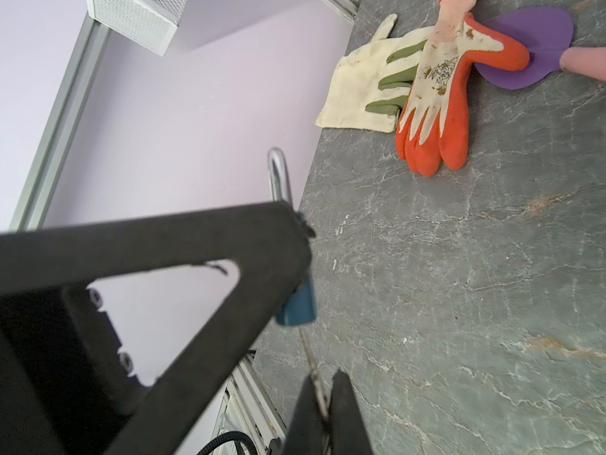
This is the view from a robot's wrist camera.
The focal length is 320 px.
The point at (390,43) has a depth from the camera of 456 millimeters.
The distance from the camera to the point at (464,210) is 302 millimeters.
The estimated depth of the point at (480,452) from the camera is 244 millimeters.
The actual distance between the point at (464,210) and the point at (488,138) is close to 70 millimeters.
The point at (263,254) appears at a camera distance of 68 millimeters.
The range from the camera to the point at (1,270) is 58 millimeters.
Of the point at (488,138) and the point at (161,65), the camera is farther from the point at (161,65).
